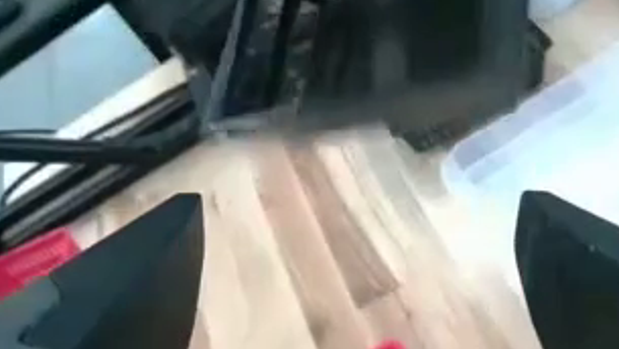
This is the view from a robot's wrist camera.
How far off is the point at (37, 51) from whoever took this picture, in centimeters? 115.0 cm.
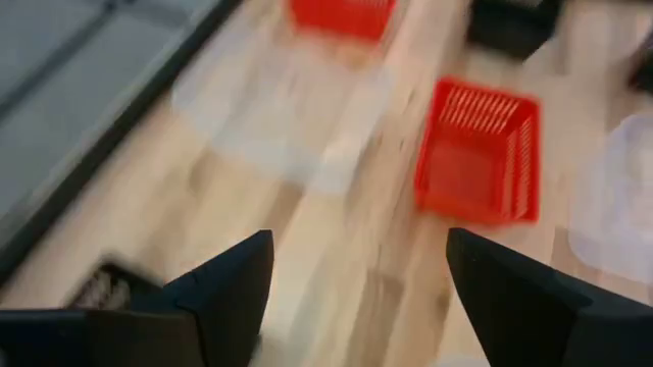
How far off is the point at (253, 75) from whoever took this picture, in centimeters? 44.7 cm.
